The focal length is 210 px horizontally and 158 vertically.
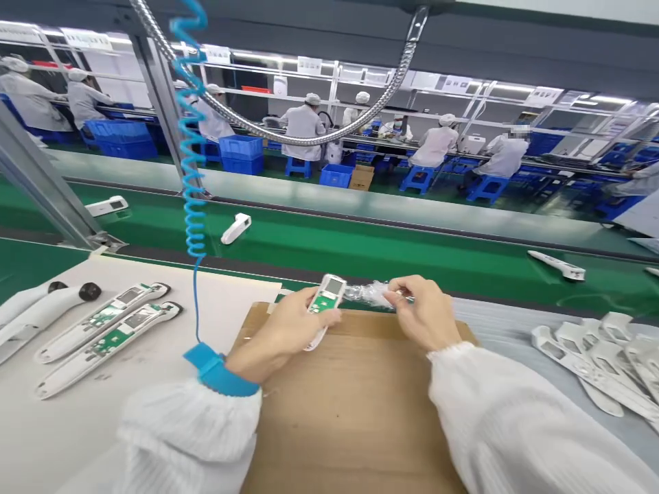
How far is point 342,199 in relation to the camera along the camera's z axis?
1.408 metres

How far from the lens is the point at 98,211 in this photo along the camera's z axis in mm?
557

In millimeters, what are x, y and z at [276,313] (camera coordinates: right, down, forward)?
(-60, 99, 240)

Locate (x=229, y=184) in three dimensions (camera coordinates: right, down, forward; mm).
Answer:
(-443, -367, 931)

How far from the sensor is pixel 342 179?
2956 mm

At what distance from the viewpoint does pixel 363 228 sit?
581mm

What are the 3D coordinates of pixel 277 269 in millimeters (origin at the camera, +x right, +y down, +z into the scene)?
(-101, 57, 411)

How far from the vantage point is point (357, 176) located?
3054 millimetres

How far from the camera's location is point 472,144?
3.019 m

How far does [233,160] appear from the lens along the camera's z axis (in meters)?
2.852

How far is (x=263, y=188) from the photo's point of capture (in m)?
1.040

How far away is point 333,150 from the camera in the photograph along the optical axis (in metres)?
3.101
